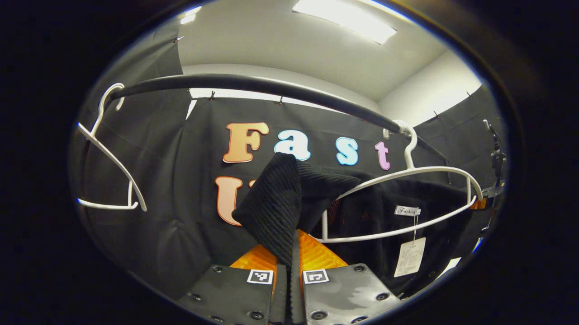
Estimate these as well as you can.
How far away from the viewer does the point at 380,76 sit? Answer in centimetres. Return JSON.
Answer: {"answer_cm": 175.3}
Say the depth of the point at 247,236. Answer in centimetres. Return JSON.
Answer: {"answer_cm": 65.8}
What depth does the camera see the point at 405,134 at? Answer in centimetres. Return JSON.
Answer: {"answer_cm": 18.6}
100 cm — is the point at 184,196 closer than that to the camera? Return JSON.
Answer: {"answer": true}
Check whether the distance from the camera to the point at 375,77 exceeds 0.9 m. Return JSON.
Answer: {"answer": true}
